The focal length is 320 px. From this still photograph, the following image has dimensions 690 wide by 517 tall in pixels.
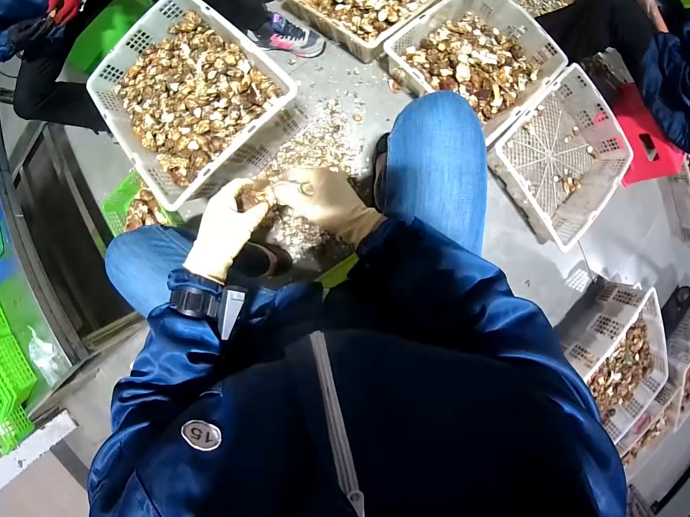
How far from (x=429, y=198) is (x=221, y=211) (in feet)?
0.87

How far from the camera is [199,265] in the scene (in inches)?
14.08

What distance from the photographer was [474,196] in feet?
1.22

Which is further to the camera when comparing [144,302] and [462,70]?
[462,70]

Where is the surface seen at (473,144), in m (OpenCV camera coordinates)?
(0.163, -0.139, 0.350)

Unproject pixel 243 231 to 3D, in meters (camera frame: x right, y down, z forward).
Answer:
(-0.130, -0.035, 0.389)

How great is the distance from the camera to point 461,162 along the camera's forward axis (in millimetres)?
354

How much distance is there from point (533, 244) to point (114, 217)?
4.257 ft

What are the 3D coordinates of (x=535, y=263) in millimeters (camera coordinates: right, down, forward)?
(589, 18, 844)

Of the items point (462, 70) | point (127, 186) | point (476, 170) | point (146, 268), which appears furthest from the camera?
point (127, 186)

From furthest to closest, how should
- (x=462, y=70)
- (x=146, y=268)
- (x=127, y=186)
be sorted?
1. (x=127, y=186)
2. (x=462, y=70)
3. (x=146, y=268)

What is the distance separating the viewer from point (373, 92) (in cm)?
79.3

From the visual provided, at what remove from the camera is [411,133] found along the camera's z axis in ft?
1.23

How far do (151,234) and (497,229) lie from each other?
85.7cm

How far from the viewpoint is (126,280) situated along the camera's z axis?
412 millimetres

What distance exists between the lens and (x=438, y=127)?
1.138 feet

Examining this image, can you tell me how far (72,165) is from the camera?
29.45 inches

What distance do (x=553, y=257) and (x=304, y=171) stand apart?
834mm

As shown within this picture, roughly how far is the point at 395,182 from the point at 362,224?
91mm

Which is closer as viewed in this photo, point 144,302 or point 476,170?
point 476,170

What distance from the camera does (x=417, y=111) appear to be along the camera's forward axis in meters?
0.36

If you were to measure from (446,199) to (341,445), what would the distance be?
0.30 meters
